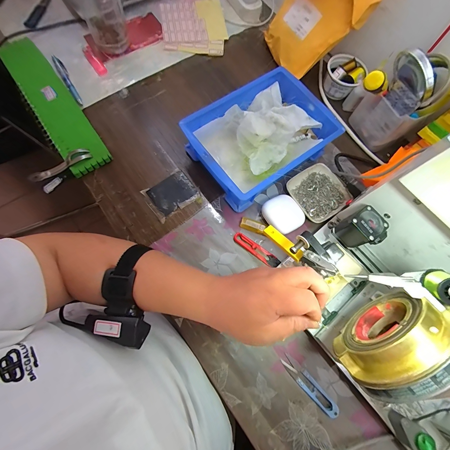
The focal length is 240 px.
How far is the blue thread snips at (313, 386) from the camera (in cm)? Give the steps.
Edge pixels: (285, 354), (339, 414)
Actual span: about 12.2 cm
Span in the image = sqrt((339 - 285)^2 + (414 - 354)^2) = 81 px
Depth = focal length * actual span / span in the image = 240 * 12.2 / 81 = 36.1 cm
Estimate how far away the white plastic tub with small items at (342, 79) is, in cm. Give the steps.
Edge pixels: (340, 53), (340, 100)
Actual span: about 10.0 cm
Span in the image = 100 - 53 = 47 px
Depth = focal length * actual span / span in the image = 240 * 10.0 / 47 = 51.1 cm
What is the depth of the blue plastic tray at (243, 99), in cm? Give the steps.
Edge pixels: (207, 171), (312, 94)
Actual span: about 24.1 cm
Span in the image = sqrt((312 - 207)^2 + (171 - 94)^2) = 130 px
Depth = focal length * actual span / span in the image = 240 * 24.1 / 130 = 44.5 cm
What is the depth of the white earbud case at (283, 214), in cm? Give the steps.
Edge pixels: (270, 198), (294, 230)
Actual span: about 7.0 cm
Span in the image = sqrt((294 - 270)^2 + (230 - 198)^2) = 40 px
Depth = focal length * actual span / span in the image = 240 * 7.0 / 40 = 42.0 cm
